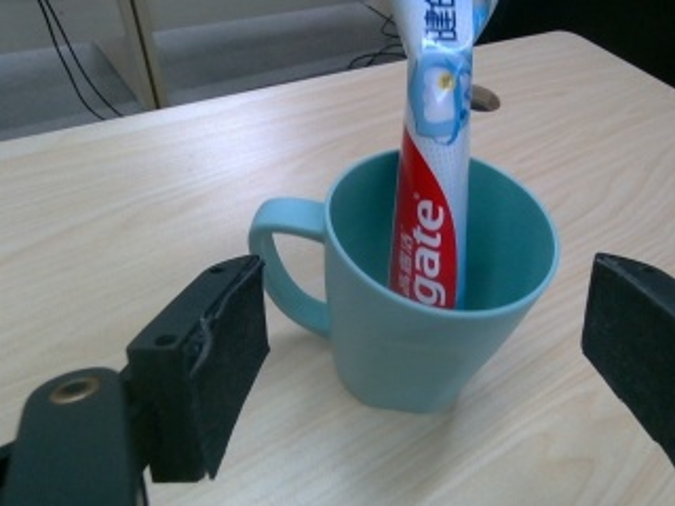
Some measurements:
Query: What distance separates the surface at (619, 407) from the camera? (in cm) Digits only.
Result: 22.9
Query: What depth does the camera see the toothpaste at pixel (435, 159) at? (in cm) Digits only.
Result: 15.1
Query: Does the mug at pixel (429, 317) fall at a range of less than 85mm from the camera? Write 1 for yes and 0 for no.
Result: 0
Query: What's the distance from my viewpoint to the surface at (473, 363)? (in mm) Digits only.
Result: 176
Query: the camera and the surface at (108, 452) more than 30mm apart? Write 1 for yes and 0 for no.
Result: 1
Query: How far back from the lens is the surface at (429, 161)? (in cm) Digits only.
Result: 15.2
